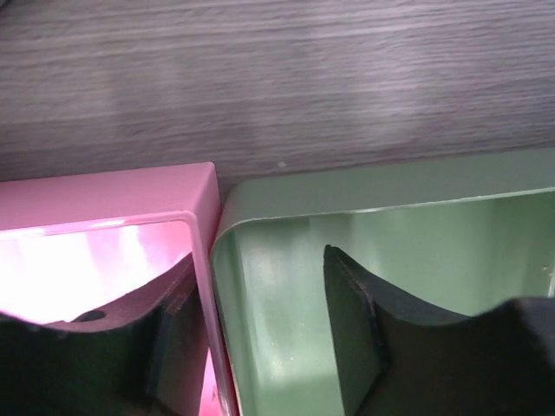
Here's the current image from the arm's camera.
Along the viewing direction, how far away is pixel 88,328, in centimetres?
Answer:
Roughly 6.1 centimetres from the viewpoint.
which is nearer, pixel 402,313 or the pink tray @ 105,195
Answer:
Looks like pixel 402,313.
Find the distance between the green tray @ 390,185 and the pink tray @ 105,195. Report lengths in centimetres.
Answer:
About 10.5 centimetres.
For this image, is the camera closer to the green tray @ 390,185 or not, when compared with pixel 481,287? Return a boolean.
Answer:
True
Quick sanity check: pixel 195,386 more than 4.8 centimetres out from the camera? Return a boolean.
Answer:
True
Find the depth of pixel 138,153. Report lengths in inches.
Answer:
Approximately 5.9 inches.
